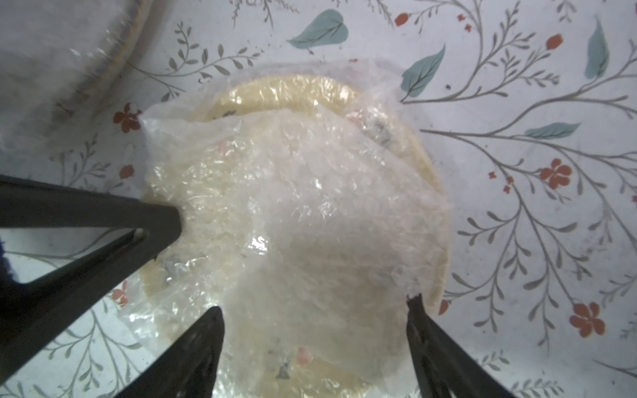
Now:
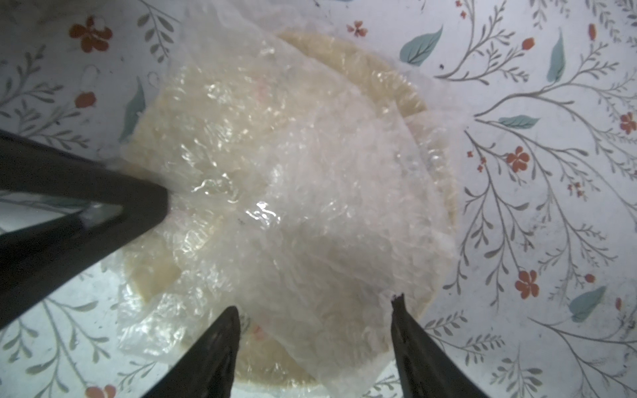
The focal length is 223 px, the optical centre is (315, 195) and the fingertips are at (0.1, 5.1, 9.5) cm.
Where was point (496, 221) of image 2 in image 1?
[535, 247]
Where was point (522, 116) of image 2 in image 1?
[556, 123]
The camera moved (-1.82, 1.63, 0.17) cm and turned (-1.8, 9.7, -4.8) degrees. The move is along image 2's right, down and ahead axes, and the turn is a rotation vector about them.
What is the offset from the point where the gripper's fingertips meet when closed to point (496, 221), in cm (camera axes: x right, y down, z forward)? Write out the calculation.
Same point in image 1: (535, 247)
Lens distortion: small
Corrected for the turn = (535, 247) rotated by (1.8, -9.7, 4.8) degrees = (466, 248)
Disparity in x = 466 - 496 = -30 px
Pixels from centre = 466 - 315 = 151 px
Depth = (focal length * move right - pixels from centre * move ahead) / disparity = (223 * (-1.82) - 151 * 0.17) / (-30) = (-405.86 - 25.67) / (-30) = -431.53 / (-30) = 14.4 cm
Right of the camera = (x - centre x) * depth / focal length = (496 - 315) * 14.4 / 223 = 11.7 cm
Down from the camera = (y - centre y) * depth / focal length = (221 - 195) * 14.4 / 223 = 1.7 cm
From the fingertips = (right, down, depth) - fingertips = (11.7, 1.7, 14.4) - (0.1, 5.1, 9.5) = (11.6, -3.4, 4.9) cm
Is that point where the fingertips would close? no
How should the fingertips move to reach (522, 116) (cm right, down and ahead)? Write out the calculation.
Same point in image 1: (556, 123)
Lens distortion: small
Corrected for the turn = (556, 123) rotated by (1.8, -9.7, 4.8) degrees = (492, 143)
Disparity in x = 492 - 522 = -30 px
Pixels from centre = 492 - 315 = 177 px
Depth = (focal length * move right - pixels from centre * move ahead) / disparity = (223 * (-1.82) - 177 * 0.17) / (-30) = (-405.86 - 30.09) / (-30) = -435.95 / (-30) = 14.5 cm
Right of the camera ≈ 13.5 cm
Down from the camera ≈ -4.8 cm
From the fingertips = (right, down, depth) - fingertips = (13.5, -4.8, 14.5) - (0.1, 5.1, 9.5) = (13.4, -9.9, 5.0) cm
Is that point where the fingertips would close? no
